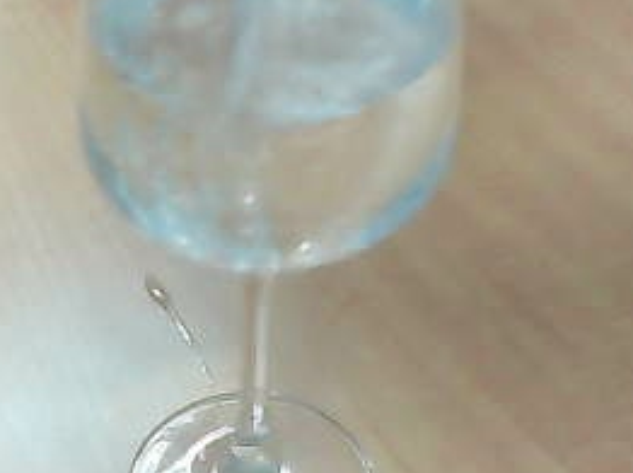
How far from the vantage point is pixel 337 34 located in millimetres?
183

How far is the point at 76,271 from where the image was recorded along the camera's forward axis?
1.286ft

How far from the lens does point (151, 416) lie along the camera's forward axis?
34.8 centimetres

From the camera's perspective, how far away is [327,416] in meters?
0.351

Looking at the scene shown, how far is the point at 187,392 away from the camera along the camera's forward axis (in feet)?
1.166

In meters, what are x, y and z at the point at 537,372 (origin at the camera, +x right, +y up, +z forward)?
(0.072, -0.045, 0.371)

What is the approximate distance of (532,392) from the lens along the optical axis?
1.198ft

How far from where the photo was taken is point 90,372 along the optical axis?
0.359 metres

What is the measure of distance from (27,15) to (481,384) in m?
0.287

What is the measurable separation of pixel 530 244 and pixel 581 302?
32 millimetres

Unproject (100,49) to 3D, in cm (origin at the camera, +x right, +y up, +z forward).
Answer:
(-3.9, 3.4, 19.8)

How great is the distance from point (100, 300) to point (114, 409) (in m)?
0.049

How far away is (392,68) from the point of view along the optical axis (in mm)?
191

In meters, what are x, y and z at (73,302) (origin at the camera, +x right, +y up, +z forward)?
(-0.086, -0.024, 0.381)

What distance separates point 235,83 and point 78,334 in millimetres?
205

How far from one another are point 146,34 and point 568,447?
0.218 meters

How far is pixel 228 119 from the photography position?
19.1 centimetres
